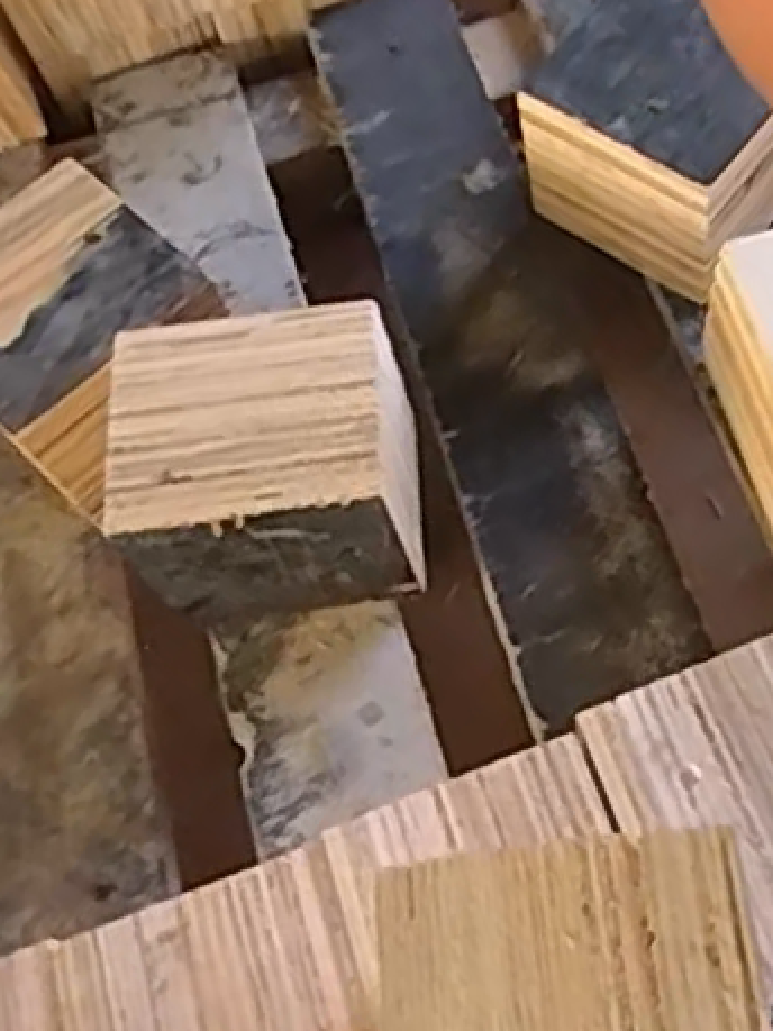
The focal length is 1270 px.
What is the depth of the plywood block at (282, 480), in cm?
45.7
